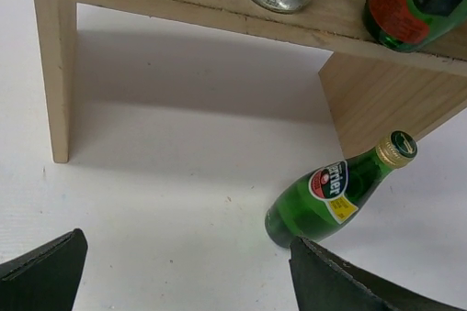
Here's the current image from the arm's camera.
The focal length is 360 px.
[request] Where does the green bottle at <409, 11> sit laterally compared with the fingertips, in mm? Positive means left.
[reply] -143
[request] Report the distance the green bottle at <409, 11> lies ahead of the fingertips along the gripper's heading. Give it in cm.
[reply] 16.9
